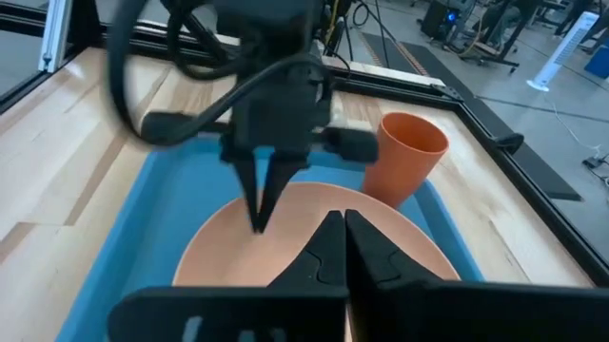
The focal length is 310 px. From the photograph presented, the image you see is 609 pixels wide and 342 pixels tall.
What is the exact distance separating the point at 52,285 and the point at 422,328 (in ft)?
0.961

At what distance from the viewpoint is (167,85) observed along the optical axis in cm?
49.6

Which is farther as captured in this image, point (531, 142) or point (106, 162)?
point (531, 142)

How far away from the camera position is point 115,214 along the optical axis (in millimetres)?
296

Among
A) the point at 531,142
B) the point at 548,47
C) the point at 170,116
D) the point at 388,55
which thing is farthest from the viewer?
the point at 548,47

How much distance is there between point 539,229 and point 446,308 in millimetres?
498

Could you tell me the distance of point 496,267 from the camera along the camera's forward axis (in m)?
0.355

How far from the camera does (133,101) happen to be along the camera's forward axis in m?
0.444

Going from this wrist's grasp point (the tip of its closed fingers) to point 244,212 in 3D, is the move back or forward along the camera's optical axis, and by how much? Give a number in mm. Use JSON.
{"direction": "forward", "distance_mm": 191}

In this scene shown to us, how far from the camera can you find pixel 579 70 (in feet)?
15.840

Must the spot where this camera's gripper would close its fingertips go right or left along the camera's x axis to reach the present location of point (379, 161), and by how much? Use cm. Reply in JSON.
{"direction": "right", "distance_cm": 7.0}

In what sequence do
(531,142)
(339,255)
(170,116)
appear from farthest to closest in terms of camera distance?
1. (531,142)
2. (170,116)
3. (339,255)

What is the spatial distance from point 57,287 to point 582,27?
4823mm

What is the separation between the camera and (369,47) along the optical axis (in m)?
3.441

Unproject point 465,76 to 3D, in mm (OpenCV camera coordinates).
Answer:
(1823, -1115, 3533)

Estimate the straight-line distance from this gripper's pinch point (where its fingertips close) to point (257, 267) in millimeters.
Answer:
194

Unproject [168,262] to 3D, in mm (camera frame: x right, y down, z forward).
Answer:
(-122, 79, 271)

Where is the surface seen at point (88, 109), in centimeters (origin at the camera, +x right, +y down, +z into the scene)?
(-29.1, -8.5, 40.7)

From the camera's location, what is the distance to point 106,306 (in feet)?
0.742

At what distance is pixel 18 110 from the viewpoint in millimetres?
376

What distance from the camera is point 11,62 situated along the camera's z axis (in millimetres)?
446

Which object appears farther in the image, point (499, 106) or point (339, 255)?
point (499, 106)

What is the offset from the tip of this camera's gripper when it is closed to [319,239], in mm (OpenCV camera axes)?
(-7, -1, -29)

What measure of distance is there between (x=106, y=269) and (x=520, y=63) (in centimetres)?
558.3

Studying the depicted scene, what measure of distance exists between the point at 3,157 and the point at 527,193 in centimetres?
68.0

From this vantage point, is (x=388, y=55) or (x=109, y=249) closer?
(x=109, y=249)

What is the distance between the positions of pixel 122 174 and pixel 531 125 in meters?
3.434
